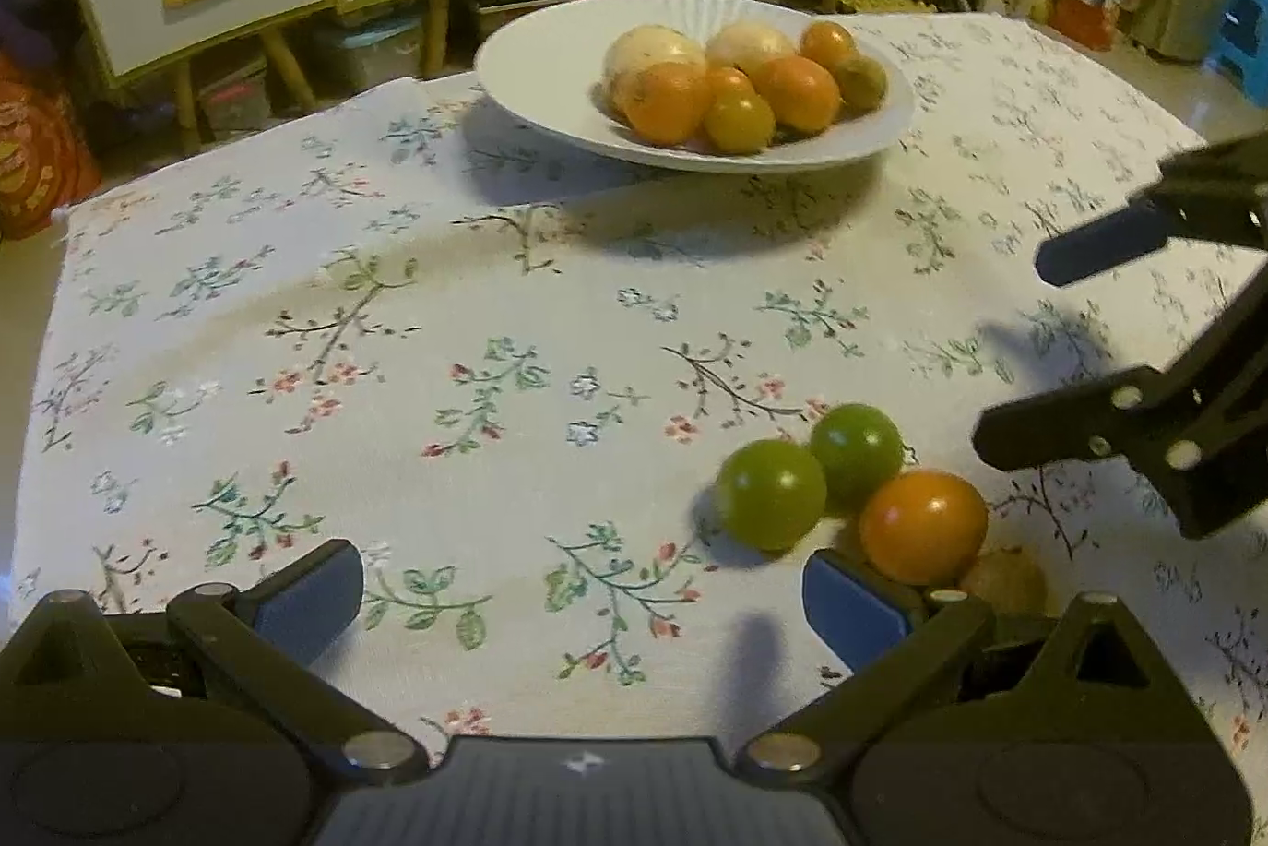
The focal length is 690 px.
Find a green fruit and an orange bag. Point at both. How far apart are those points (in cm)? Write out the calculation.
Green fruit: pixel (770, 483), depth ≈ 16.9 cm
Orange bag: pixel (48, 150), depth ≈ 87.2 cm
Gap in the image plane ≈ 107.6 cm
Depth gap = 87.2 - 16.9 = 70.3 cm
Distance = √(gap in the image plane² + depth gap²) = √(107.6² + 70.3²) = 128.5 cm
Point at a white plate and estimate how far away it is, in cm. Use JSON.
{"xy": [539, 66], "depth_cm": 32.3}
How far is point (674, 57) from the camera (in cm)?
29.4
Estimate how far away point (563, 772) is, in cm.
5.8
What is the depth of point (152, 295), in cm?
25.8
